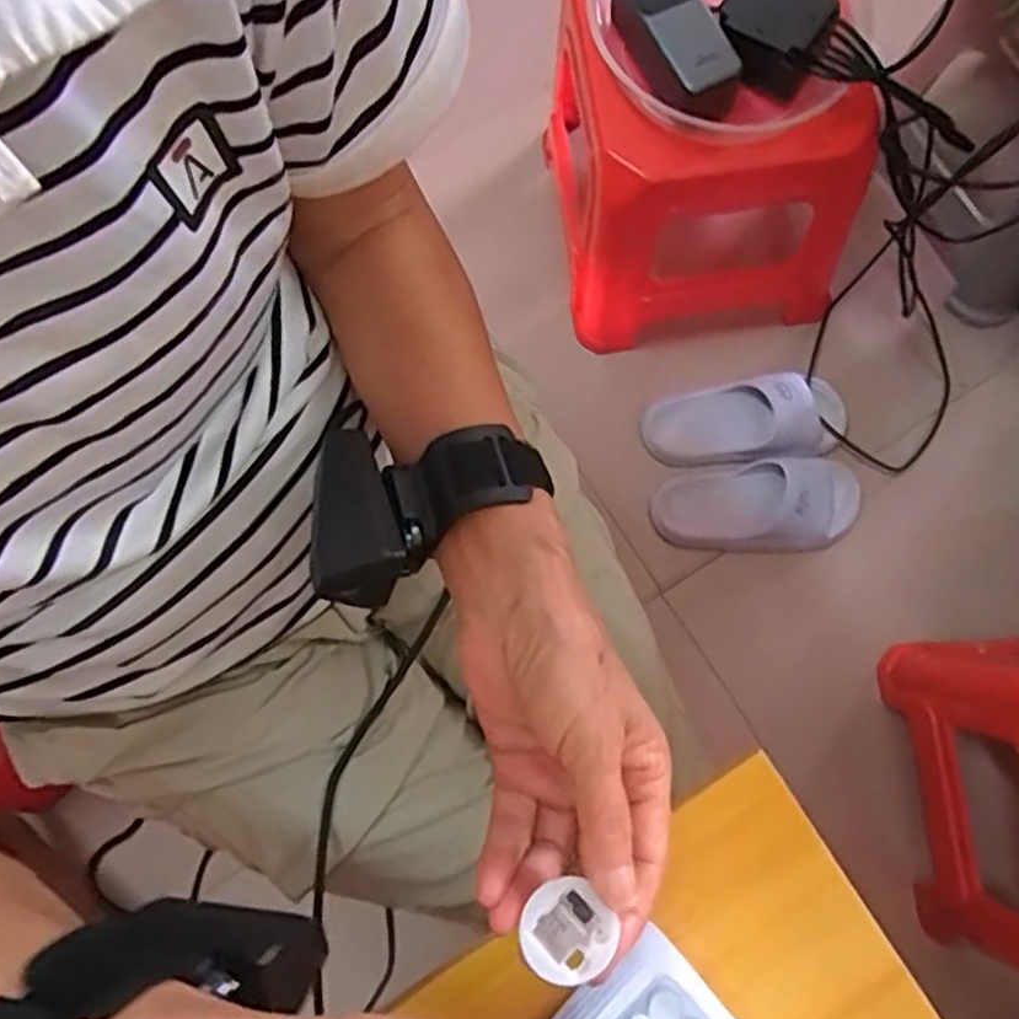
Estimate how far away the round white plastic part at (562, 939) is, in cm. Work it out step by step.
Edge pixels: (570, 876), (570, 990)
Physical size ~ 3.9 cm
Size in the image = 990 - 876 = 114 px
Focal length ~ 760 px
Depth = focal length * physical size / size in the image = 760 * 3.9 / 114 = 26.0 cm
